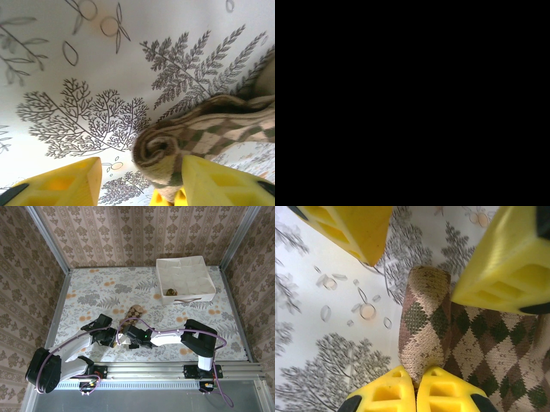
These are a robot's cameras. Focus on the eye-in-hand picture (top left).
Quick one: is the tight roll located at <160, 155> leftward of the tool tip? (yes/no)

No.

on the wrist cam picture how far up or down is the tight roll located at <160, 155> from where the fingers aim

2 millimetres up.

